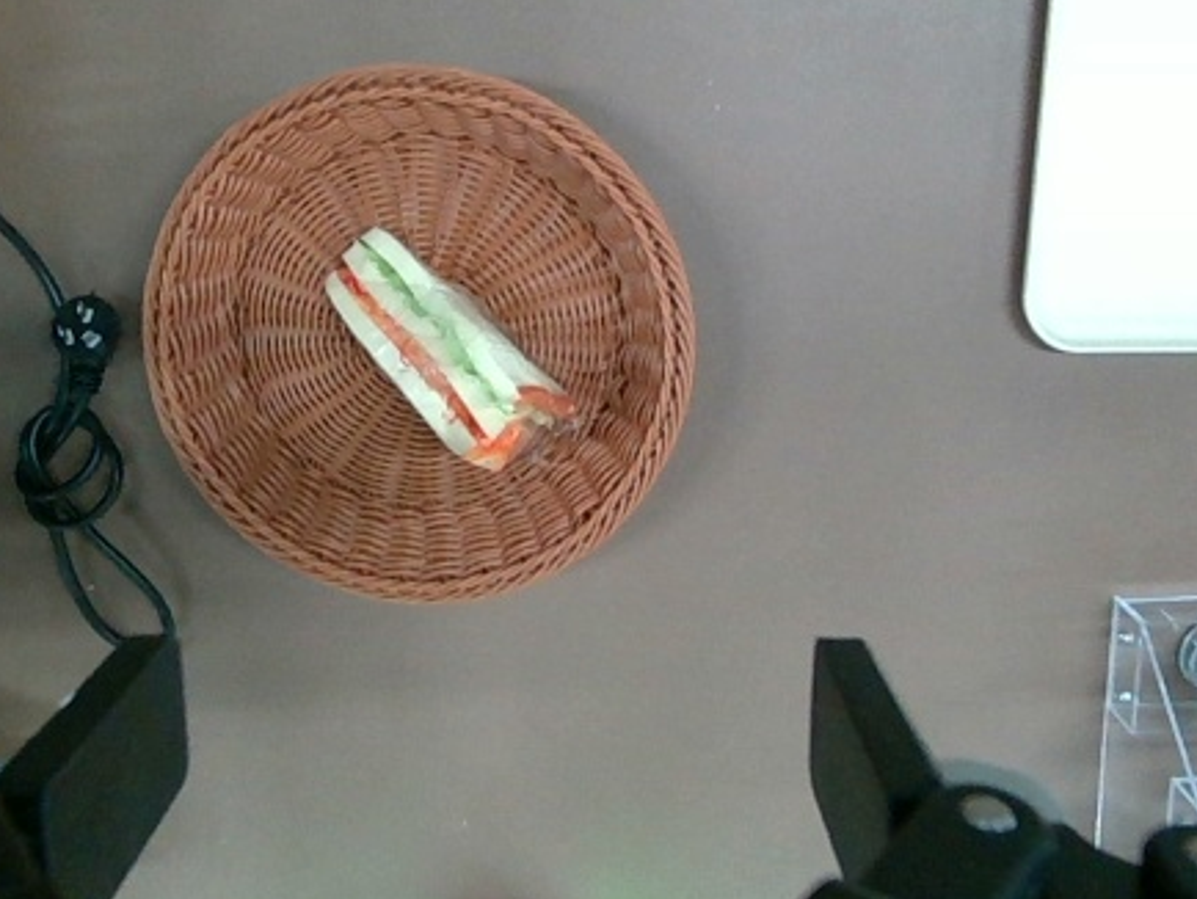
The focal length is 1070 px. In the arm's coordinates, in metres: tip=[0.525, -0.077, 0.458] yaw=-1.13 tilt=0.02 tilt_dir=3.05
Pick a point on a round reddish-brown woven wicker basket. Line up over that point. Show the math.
Round reddish-brown woven wicker basket: pixel (497, 186)
Spot straight below the gripper: (568, 259)
Error right in the picture ≈ -0.038 m
Error up in the picture ≈ 0.041 m
Picture right, in the arm's axes = (cos(yaw), sin(yaw)) = (cos(-1.13), sin(-1.13)) = (0.427, -0.904)
Picture up, in the arm's axes = (-sin(yaw), cos(yaw)) = (0.904, 0.427)
Move = error right × picture right + error up × picture up = -0.038 × (0.427, -0.904) + 0.041 × (0.904, 0.427) = (0.021, 0.052) m
Target = tip + move = (0.525, -0.077) + (0.021, 0.052) = (0.546, -0.025) m
Distance to move = √(0.021² + 0.052²) = 0.056 m
Lined up to begin with (within 0.02 m)? 0.056 ≥ 0.02, so no
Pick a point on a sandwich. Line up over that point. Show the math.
Sandwich: pixel (459, 370)
Spot straight below the gripper: (568, 259)
Error right in the picture ≈ -0.052 m
Error up in the picture ≈ -0.042 m
Picture right, in the arm's axes = (cos(yaw), sin(yaw)) = (cos(-1.13), sin(-1.13)) = (0.427, -0.904)
Picture up, in the arm's axes = (-sin(yaw), cos(yaw)) = (0.904, 0.427)
Move = error right × picture right + error up × picture up = -0.052 × (0.427, -0.904) + (-0.042) × (0.904, 0.427) = (-0.060, 0.029) m
Target = tip + move = (0.525, -0.077) + (-0.060, 0.029) = (0.465, -0.048) m
Distance to move = √((-0.060)² + 0.029²) = 0.067 m
Lined up to begin with (within 0.02 m)? 0.067 ≥ 0.02, so no
